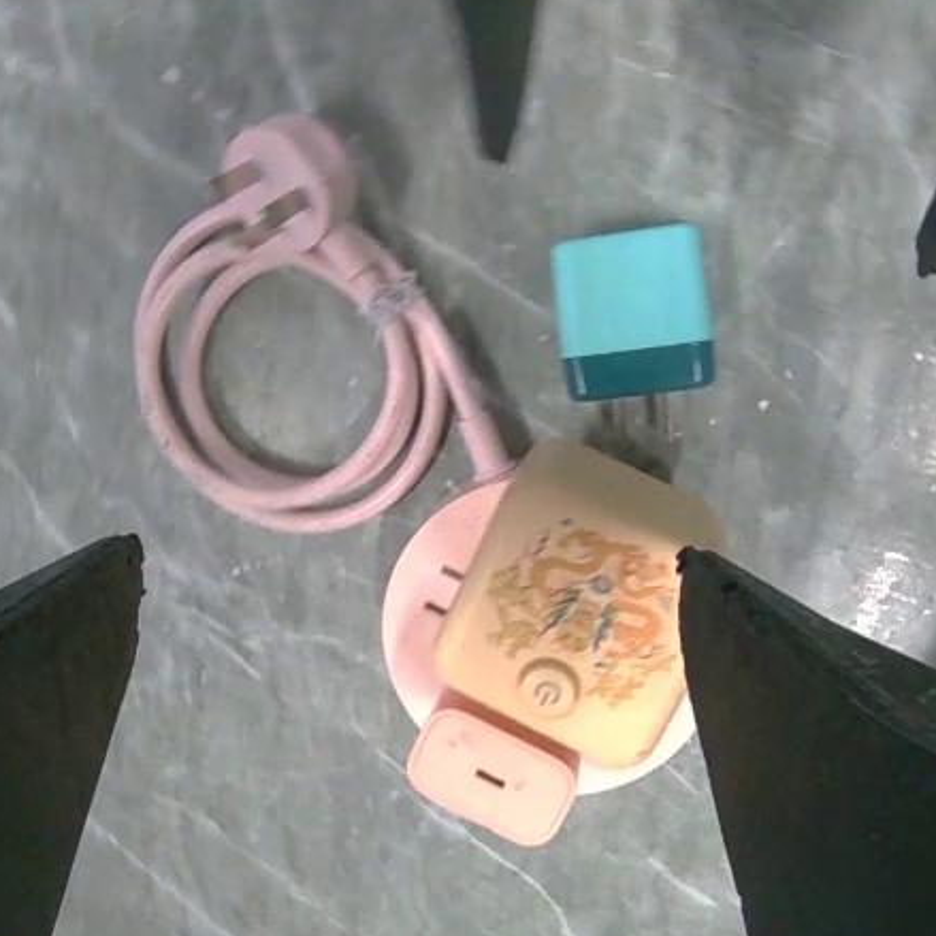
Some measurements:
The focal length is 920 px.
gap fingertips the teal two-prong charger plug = 130 mm
